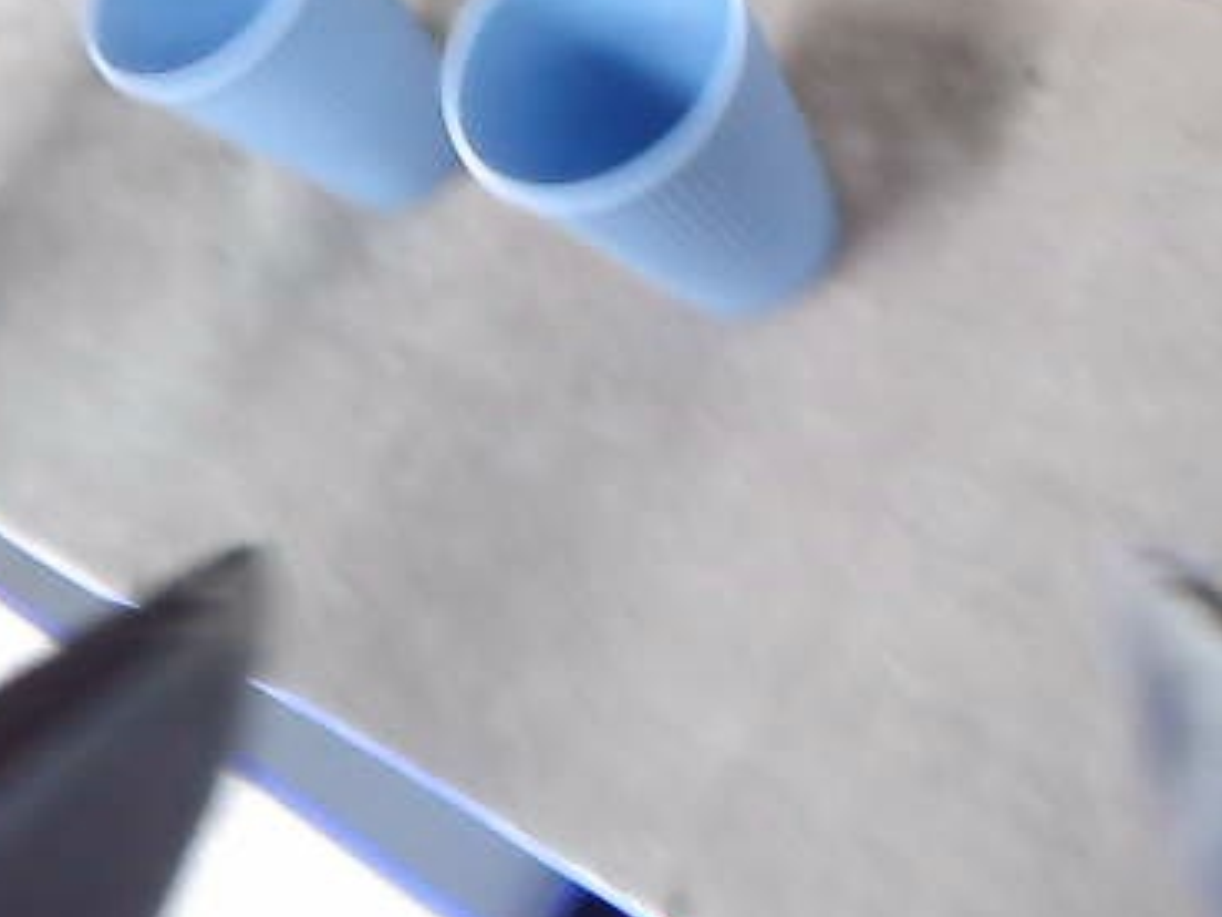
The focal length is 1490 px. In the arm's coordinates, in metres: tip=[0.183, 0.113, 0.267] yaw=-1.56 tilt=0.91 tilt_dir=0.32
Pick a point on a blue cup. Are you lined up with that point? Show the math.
Blue cup: at (612, 91)
Where the gripper would land, going straight down: (1114, 890)
Gap right in the picture ~ -0.113 m
Gap up in the picture ~ 0.214 m
Picture right, in the arm's axes = (cos(yaw), sin(yaw)) = (cos(-1.56), sin(-1.56)) = (0.011, -1.000)
Picture up, in the arm's axes = (-sin(yaw), cos(yaw)) = (1.000, 0.011)
Move = gap right * picture right + gap up * picture up = -0.113 * (0.011, -1.000) + 0.214 * (1.000, 0.011) = (0.213, 0.115) m
Target = tip + move = (0.183, 0.113) + (0.213, 0.115) = (0.396, 0.228) m
Length of the move = sqrt(0.213**2 + 0.115**2) = 0.242 m
Lined up (within 0.02 m)? 0.242 >= 0.02, so no
